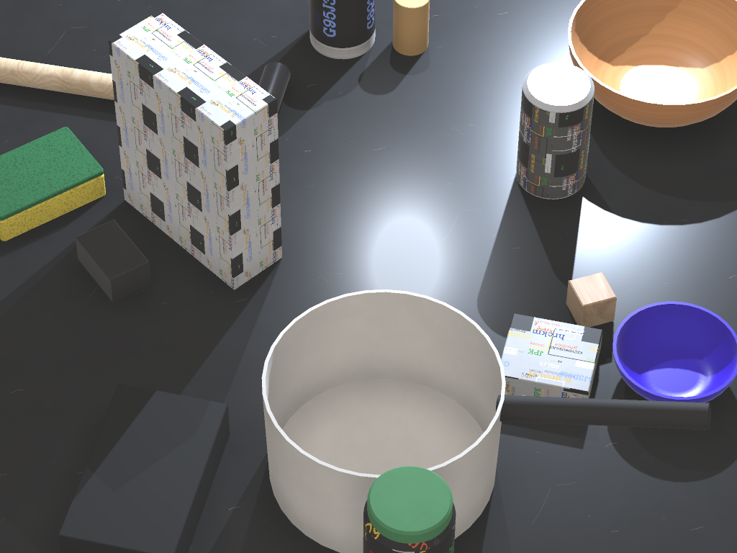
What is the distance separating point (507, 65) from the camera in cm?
236.8

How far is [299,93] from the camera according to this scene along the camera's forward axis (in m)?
2.338

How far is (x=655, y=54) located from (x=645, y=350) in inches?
15.29

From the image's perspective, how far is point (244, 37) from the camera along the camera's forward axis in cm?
239.4

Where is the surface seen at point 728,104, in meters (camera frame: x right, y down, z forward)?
(0.342, -0.164, 2.258)

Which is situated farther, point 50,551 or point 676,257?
point 676,257

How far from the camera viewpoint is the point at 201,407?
2.018 metres

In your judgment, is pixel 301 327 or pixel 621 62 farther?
pixel 621 62

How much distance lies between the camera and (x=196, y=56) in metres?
2.076

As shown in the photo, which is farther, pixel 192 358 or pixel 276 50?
pixel 276 50

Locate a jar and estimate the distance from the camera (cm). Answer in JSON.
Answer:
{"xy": [409, 513], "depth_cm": 182.1}

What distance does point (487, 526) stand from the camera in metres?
1.988

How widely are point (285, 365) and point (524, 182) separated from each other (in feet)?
1.177

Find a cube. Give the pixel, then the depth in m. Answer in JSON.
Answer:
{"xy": [591, 300], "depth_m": 2.114}

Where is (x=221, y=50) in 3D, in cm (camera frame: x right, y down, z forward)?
(-14.8, -22.7, 238.1)

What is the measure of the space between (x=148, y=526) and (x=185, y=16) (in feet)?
2.197

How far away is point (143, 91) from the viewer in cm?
209.0

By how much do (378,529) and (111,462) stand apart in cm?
27.3

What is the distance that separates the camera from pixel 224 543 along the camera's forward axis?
1.976m
